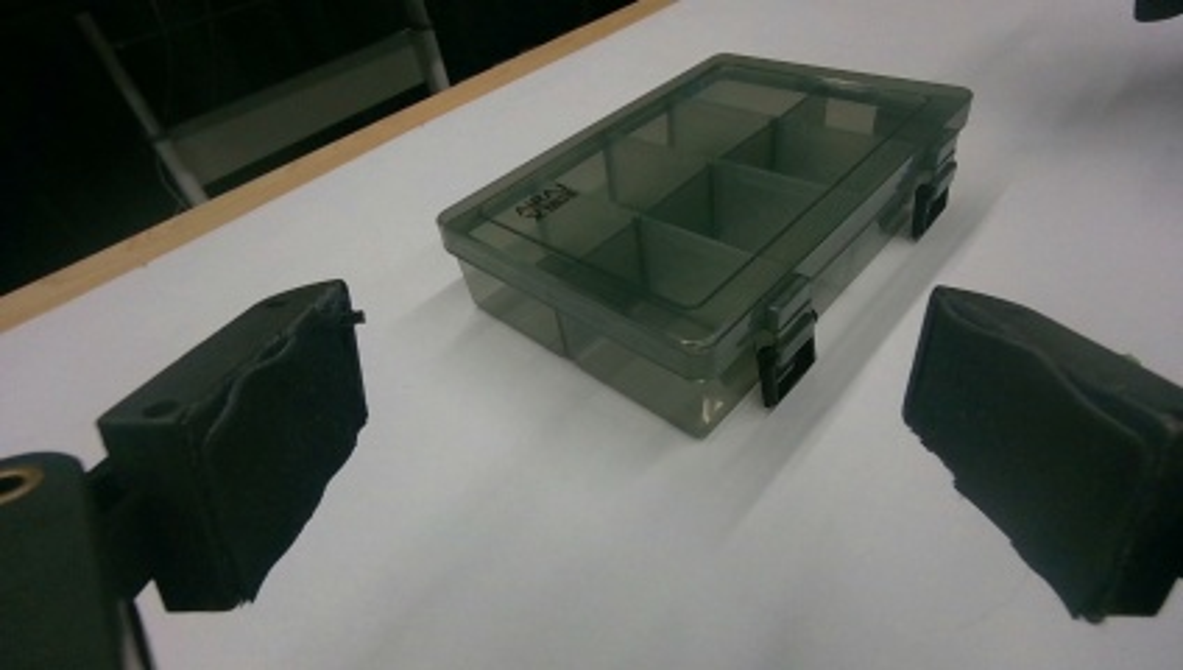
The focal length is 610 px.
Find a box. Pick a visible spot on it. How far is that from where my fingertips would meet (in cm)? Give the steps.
Where the fingertips would meet: at (645, 345), depth ≈ 11.2 cm
Box: at (662, 247), depth ≈ 22.0 cm
Forward = object depth − fingertip depth = 22.0 − 11.2 = 10.8 cm
Right of the fingertips ≈ 1.6 cm
Down from the fingertips ≈ -3.4 cm
Distance = √(forward² + right² + down²) = √(10.8² + 1.6² + (-3.4)²) = 11.4 cm
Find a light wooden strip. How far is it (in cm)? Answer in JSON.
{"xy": [227, 202], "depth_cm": 44.1}
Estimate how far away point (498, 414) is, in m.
0.222
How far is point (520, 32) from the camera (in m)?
2.111
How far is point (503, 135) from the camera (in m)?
0.412
